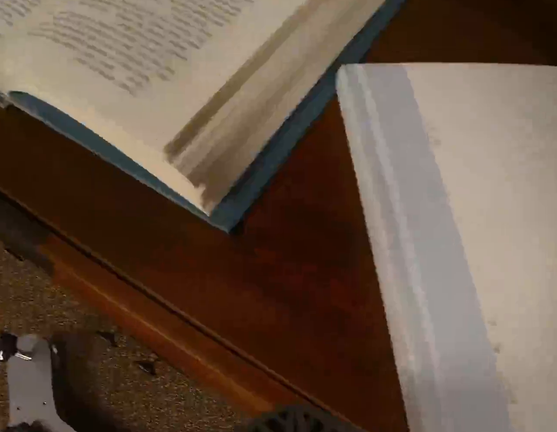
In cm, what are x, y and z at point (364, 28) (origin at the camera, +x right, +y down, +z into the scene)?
(5.6, -12.4, 28.7)

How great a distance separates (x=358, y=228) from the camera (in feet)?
0.717

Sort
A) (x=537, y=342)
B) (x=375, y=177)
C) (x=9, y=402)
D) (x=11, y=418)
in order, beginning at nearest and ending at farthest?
(x=537, y=342) → (x=375, y=177) → (x=11, y=418) → (x=9, y=402)

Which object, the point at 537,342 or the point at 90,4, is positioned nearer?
the point at 537,342

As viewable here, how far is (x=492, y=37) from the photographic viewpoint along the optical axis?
29.3cm

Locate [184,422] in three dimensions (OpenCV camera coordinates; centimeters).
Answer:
(-20.8, 43.7, 85.0)

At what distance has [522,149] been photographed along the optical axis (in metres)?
0.221

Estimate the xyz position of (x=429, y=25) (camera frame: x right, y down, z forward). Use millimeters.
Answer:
(103, -133, 295)

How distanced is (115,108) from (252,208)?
0.259 ft

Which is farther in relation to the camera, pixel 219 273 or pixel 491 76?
pixel 491 76

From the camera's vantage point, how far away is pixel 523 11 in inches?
10.91

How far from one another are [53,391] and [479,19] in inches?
36.71

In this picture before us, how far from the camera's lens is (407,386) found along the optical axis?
6.59 inches

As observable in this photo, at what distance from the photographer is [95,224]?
0.720ft

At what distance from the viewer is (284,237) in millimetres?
216

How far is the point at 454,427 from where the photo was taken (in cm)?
15.4

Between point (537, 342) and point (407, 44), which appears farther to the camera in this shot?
point (407, 44)

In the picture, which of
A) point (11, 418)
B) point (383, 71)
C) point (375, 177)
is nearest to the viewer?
point (375, 177)

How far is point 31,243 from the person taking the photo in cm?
22.7

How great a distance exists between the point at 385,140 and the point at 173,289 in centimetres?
13.0

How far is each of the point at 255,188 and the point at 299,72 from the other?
0.227 feet

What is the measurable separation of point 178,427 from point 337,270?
0.804m

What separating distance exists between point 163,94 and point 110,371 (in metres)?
0.873
